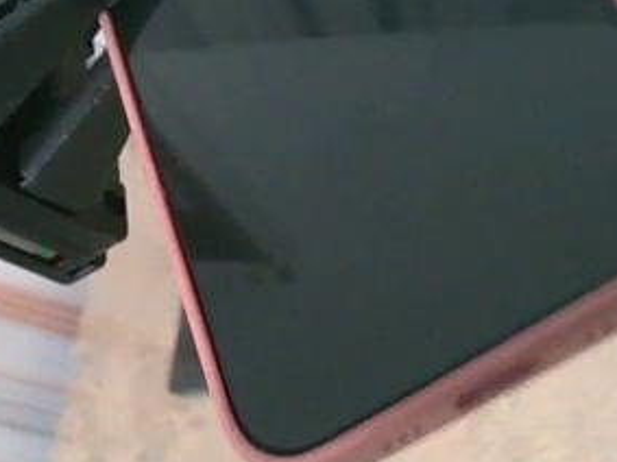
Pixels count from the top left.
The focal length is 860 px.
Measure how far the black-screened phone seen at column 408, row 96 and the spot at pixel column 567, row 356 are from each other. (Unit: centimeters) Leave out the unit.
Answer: 4.1
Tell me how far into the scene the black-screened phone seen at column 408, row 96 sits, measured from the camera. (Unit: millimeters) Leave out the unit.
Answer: 118
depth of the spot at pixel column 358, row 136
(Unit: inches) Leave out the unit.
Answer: 4.7
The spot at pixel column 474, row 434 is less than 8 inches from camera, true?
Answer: no
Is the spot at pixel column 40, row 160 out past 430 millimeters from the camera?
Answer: no
